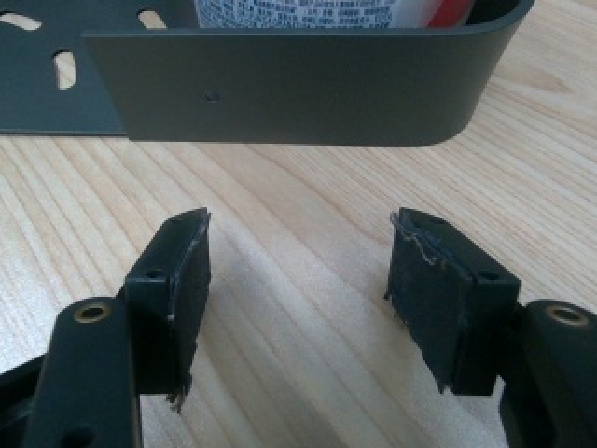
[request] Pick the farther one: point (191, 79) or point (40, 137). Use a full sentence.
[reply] Of point (191, 79) and point (40, 137), the one sitting further away is point (40, 137).
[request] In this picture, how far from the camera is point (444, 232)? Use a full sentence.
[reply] Point (444, 232) sits 0.080 m from the camera.
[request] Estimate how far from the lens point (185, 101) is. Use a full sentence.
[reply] From where the picture was taken, point (185, 101) is about 0.120 m away.
